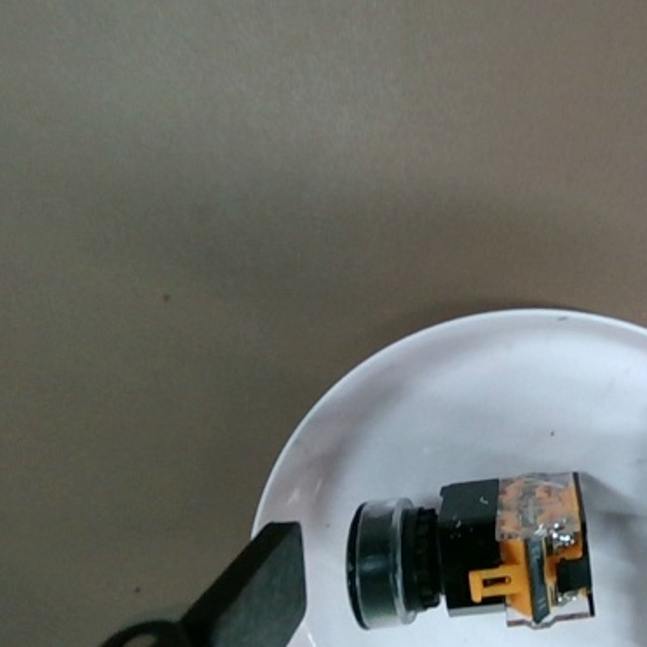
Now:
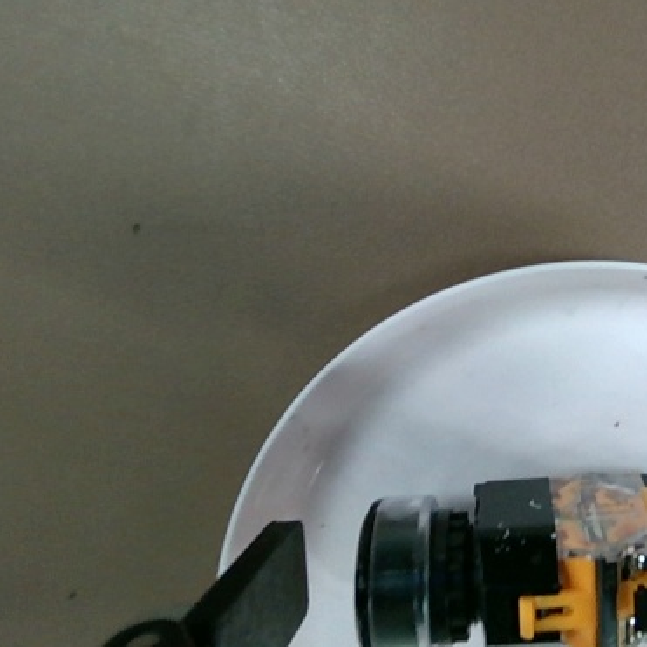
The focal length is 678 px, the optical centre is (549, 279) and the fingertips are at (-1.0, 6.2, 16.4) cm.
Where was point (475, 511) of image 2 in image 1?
[440, 508]
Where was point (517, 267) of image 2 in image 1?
[461, 317]
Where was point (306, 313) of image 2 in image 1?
[313, 344]
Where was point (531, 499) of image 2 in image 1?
[481, 497]
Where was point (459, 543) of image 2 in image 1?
[424, 532]
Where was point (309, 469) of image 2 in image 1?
[313, 481]
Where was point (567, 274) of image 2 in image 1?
[501, 321]
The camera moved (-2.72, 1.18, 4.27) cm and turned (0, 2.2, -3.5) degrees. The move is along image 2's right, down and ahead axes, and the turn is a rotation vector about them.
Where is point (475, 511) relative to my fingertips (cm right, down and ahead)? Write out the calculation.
Match in image 1: (440, 508)
Lens distortion: small
With the camera's turn undone = (440, 508) rotated by (0, -2.2, 3.5) degrees = (399, 502)
Parallax in x = 399 - 475 = -76 px
Pixels from centre = 399 - 549 = -150 px
Depth = (focal length * move right - pixels from centre * move ahead) / parallax = (678 * (-2.72) - (-150) * 4.27) / (-76) = (-1844.16 - (-640.5)) / (-76) = -1203.66 / (-76) = 15.8 cm
Right of the camera = (x - centre x) * depth / focal length = (475 - 549) * 15.8 / 678 = -1.7 cm
Down from the camera = (y - centre y) * depth / focal length = (511 - 279) * 15.8 / 678 = 5.4 cm
Offset = (right, down, depth) - fingertips = (-1.7, 5.4, 15.8) - (-1.0, 6.2, 16.4) = (-0.7, -0.8, -0.6) cm
Between the fingers? yes
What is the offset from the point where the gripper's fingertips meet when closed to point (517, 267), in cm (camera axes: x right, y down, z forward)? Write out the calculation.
Match in image 1: (461, 317)
Lens distortion: small
With the camera's turn undone = (461, 317) rotated by (0, -2.2, 3.5) degrees = (432, 311)
Parallax in x = 432 - 517 = -85 px
Pixels from centre = 432 - 549 = -117 px
Depth = (focal length * move right - pixels from centre * move ahead) / parallax = (678 * (-2.72) - (-117) * 4.27) / (-85) = (-1844.16 - (-499.59)) / (-85) = -1344.57 / (-85) = 15.8 cm
Right of the camera = (x - centre x) * depth / focal length = (517 - 549) * 15.8 / 678 = -0.7 cm
Down from the camera = (y - centre y) * depth / focal length = (267 - 279) * 15.8 / 678 = -0.3 cm
Offset = (right, down, depth) - fingertips = (-0.7, -0.3, 15.8) - (-1.0, 6.2, 16.4) = (0.3, -6.5, -0.6) cm
Between the fingers? no
